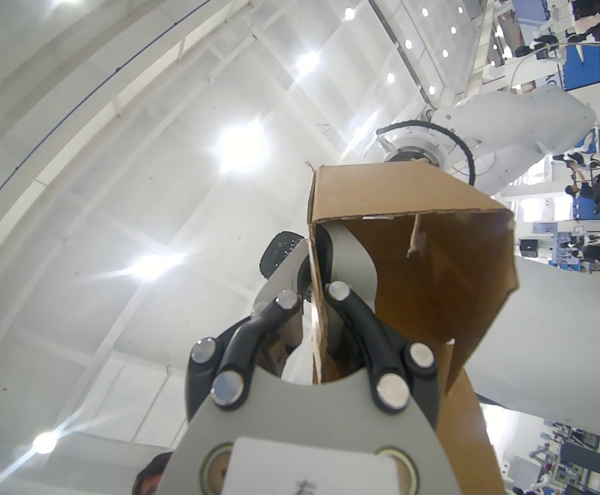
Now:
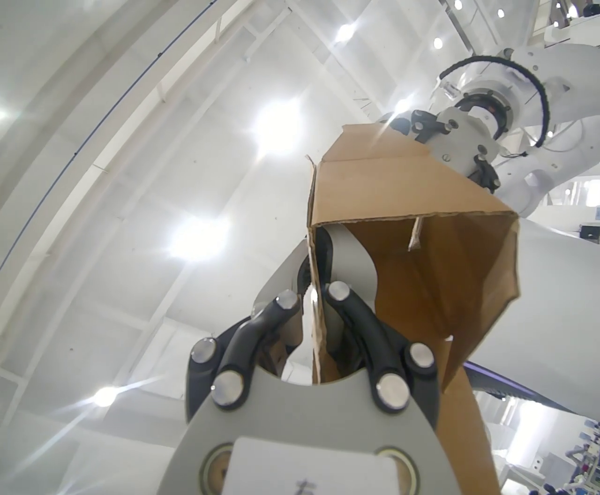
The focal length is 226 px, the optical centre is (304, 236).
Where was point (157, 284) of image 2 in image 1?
[105, 312]
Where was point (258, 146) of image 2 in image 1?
[220, 165]
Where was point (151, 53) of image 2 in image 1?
[109, 67]
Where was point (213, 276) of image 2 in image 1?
[170, 301]
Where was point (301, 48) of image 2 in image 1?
[264, 75]
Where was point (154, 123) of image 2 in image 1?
[108, 137]
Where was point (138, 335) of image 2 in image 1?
[81, 371]
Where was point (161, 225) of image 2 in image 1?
[111, 246]
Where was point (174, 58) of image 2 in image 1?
[133, 73]
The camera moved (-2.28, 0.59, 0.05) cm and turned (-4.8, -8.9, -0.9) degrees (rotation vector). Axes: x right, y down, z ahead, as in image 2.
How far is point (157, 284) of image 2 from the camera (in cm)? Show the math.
Match in image 1: (105, 312)
Lens distortion: too large to triangulate
Depth ≈ 395.0 cm
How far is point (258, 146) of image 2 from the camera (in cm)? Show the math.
Match in image 1: (220, 165)
Lens distortion: small
Without the rotation = (220, 165) rotated by (4.8, 8.9, 0.9) degrees = (257, 146)
Disparity in x = 257 - 258 = -1 px, too small to triangulate
Depth ≈ 401.6 cm
